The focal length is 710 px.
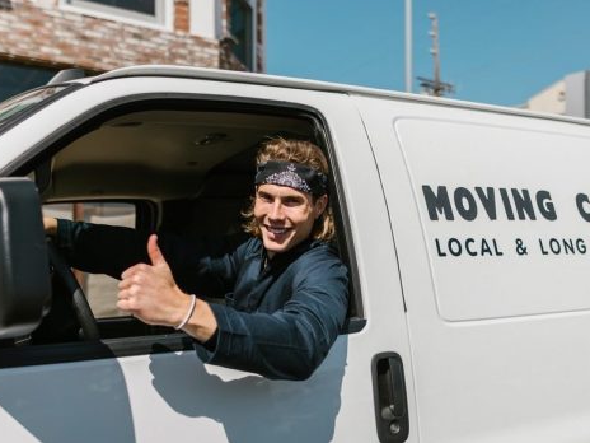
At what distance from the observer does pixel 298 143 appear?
6.53ft

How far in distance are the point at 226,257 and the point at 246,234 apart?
0.27 m

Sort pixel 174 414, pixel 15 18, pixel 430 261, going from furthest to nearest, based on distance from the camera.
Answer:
pixel 15 18 > pixel 430 261 > pixel 174 414

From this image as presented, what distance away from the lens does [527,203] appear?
224 centimetres

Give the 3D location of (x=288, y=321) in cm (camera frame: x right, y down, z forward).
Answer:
(-1, 22, 155)

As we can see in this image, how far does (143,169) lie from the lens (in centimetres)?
318

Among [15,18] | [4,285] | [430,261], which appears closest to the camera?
[4,285]

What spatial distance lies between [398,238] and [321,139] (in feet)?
1.17

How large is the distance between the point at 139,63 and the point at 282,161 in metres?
7.78

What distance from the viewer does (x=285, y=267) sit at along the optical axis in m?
1.96

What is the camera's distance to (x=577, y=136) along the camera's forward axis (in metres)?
2.56

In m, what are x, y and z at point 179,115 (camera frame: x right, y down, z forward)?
(-0.36, -0.34, 2.30)

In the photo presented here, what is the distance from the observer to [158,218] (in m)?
3.57

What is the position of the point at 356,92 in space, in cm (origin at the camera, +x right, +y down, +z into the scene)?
(19, -39, 214)

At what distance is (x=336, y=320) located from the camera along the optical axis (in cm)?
167

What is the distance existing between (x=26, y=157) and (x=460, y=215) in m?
1.19

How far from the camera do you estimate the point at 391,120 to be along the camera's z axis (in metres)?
2.13

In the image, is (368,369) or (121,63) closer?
(368,369)

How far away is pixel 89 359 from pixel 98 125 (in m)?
0.54

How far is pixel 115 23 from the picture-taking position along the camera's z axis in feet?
29.6

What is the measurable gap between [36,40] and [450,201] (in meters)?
7.65

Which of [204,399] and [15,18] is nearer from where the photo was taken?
[204,399]

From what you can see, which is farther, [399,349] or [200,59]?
[200,59]
